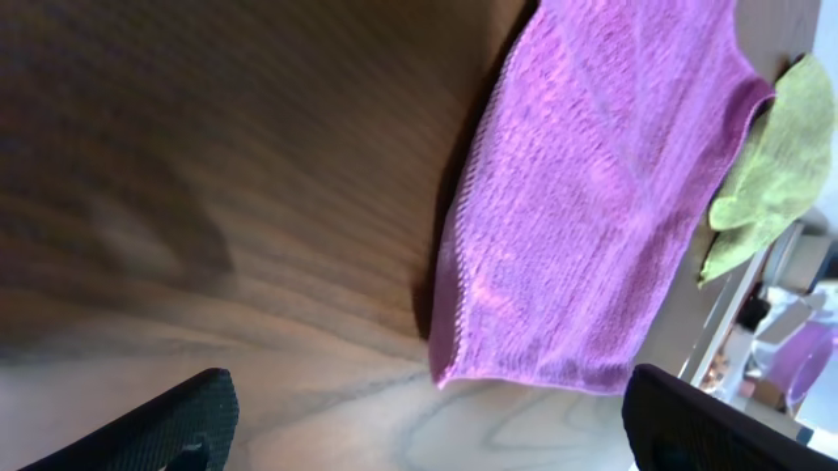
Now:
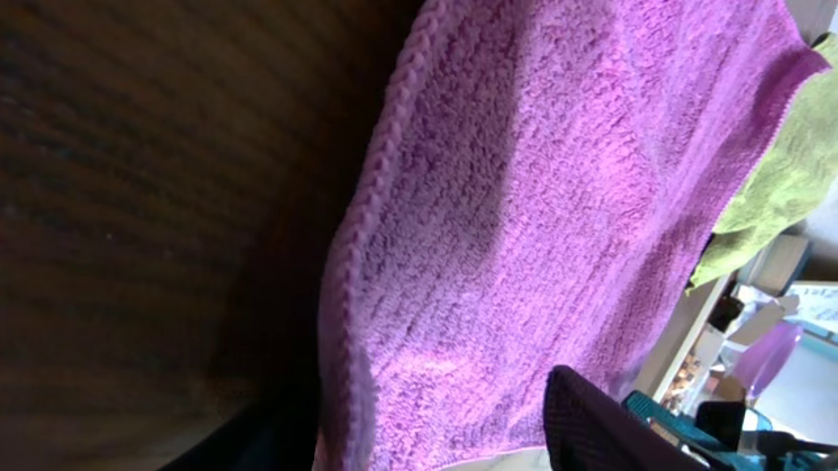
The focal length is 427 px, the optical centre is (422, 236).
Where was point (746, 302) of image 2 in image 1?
[775, 304]
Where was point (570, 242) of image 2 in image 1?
[574, 227]
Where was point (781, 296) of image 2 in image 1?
[807, 295]
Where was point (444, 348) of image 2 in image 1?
[495, 286]
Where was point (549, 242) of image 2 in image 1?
[559, 226]
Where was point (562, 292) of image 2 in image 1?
[572, 263]
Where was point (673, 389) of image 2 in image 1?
[705, 387]
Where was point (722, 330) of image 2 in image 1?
[751, 330]
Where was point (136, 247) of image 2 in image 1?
[375, 216]
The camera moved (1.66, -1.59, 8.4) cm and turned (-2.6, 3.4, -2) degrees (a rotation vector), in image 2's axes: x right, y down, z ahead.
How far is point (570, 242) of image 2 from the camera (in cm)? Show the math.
Match in image 1: (574, 227)
Lens distortion: small
Without the rotation = (574, 227) rotated by (2.6, -3.4, 2) degrees = (547, 213)
Parallax in y = 213 - 242 = -29 px
Pixels from centre = 213 - 236 = -23 px
Depth = (focal length · move down - pixels from centre · move ahead) / parallax = (427 · (-1.59) - (-23) · 8.4) / (-29) = (-678.93 - (-193.2)) / (-29) = -485.73 / (-29) = 16.7 cm
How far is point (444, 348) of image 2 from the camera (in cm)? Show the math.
Match in image 1: (495, 286)
Lens distortion: small
Without the rotation = (495, 286) rotated by (2.6, -3.4, 2) degrees = (467, 268)
Parallax in y = 268 - 348 = -80 px
Pixels from centre = 268 - 236 = 32 px
Depth = (focal length · move down - pixels from centre · move ahead) / parallax = (427 · (-1.59) - 32 · 8.4) / (-80) = (-678.93 - 268.8) / (-80) = -947.73 / (-80) = 11.8 cm
